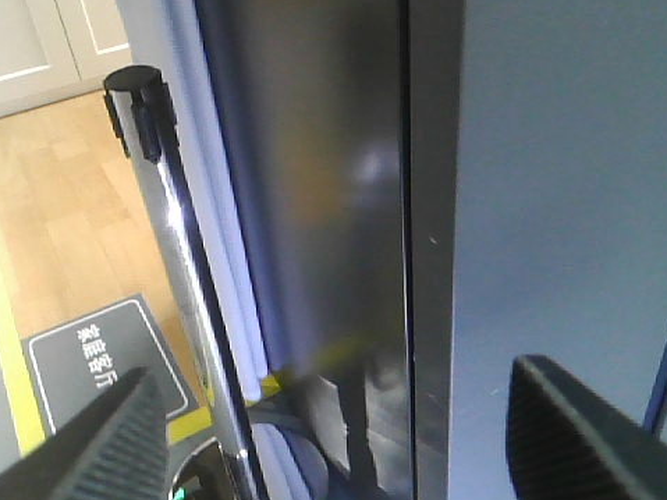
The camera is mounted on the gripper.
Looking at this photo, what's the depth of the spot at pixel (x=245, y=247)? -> About 129.5 cm.
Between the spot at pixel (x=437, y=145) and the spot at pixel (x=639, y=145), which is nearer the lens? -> The spot at pixel (x=437, y=145).
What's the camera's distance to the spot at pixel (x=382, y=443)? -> About 99.6 cm.
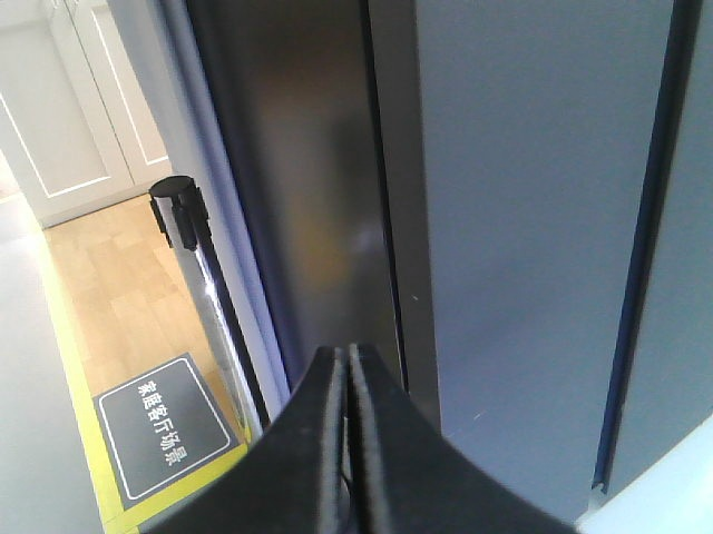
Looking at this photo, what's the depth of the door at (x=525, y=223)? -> About 63.8 cm.
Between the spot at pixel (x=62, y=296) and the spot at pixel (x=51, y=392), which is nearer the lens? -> The spot at pixel (x=51, y=392).
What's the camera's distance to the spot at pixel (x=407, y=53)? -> About 47.4 cm.
